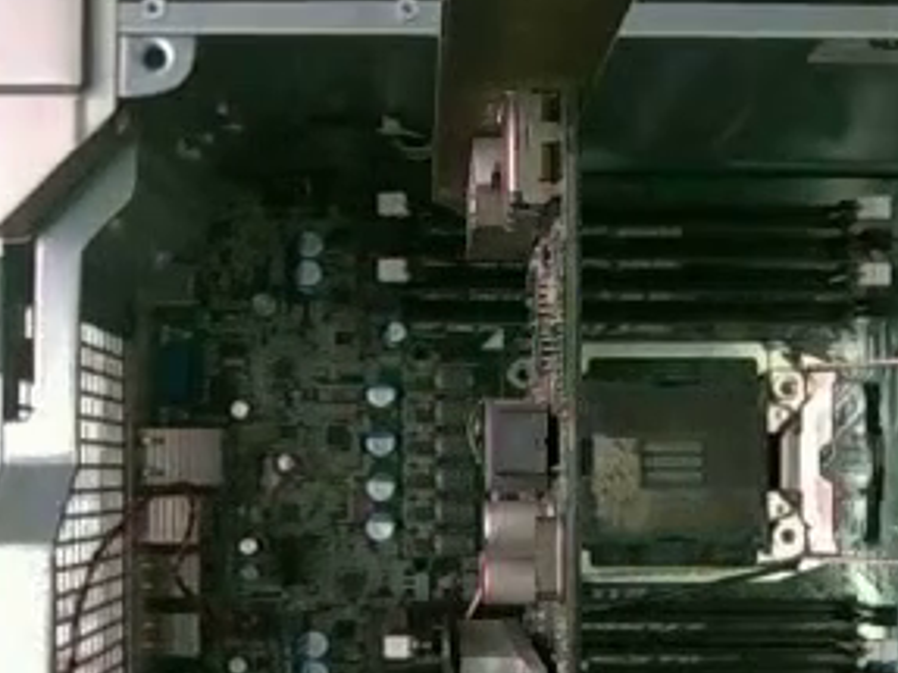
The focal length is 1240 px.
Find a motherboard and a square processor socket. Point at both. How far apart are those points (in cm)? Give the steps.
Motherboard: at (849, 536), depth ≈ 38.6 cm
Square processor socket: at (677, 417), depth ≈ 38.9 cm
Gap across the image ≈ 6.5 cm
Depth gap = 38.9 − 38.6 = 0.3 cm
Total distance = √(gap across the image² + depth gap²) = √(6.5² + 0.3²) = 6.5 cm
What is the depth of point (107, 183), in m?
0.256
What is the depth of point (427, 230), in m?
0.383
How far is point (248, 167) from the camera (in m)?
0.376
